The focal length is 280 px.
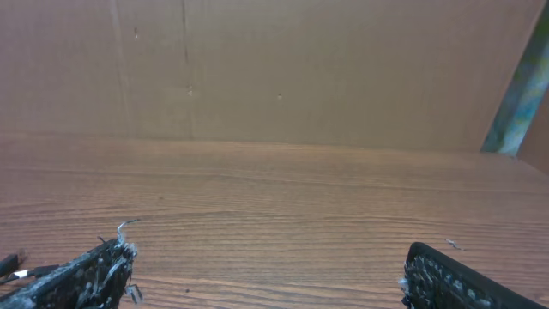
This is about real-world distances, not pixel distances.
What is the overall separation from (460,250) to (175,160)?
1.549 ft

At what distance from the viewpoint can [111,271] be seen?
0.260 feet

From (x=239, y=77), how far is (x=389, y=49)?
0.987 feet

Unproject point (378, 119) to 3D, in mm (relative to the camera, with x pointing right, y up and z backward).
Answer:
(229, 72, -599)

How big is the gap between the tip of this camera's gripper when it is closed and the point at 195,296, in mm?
227

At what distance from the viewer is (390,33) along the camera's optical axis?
0.525 meters

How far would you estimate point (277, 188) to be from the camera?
45.8 centimetres

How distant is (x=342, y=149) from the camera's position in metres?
0.600

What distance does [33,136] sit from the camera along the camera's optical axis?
2.055 ft

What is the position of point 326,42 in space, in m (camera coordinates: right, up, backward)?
(0.105, 0.214, -0.538)

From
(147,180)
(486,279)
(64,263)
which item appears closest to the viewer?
(486,279)

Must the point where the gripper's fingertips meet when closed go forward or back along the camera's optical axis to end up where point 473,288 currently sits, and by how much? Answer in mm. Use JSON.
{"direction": "back", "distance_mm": 30}

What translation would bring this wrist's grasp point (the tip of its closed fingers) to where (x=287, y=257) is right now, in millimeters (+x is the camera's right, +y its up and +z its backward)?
(18, -88, -232)

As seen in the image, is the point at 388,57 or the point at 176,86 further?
the point at 176,86

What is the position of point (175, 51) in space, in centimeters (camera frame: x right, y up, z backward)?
(-19.4, 20.4, -55.6)

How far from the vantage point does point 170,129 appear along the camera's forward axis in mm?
626

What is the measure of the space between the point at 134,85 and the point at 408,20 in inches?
22.07

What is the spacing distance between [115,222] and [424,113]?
1.980ft

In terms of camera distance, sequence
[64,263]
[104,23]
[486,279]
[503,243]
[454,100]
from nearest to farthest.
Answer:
[486,279] < [64,263] < [503,243] < [104,23] < [454,100]

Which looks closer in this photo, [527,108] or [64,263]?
[64,263]

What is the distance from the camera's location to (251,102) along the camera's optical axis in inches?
23.40

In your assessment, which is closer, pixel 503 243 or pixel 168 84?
pixel 503 243

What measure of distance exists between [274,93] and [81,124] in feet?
1.465

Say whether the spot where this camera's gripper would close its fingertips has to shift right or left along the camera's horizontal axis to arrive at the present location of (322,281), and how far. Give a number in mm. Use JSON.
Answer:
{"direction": "right", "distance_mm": 54}

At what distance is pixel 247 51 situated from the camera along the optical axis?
0.552 metres

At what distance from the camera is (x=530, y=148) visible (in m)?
0.570

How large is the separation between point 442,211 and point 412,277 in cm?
38.3
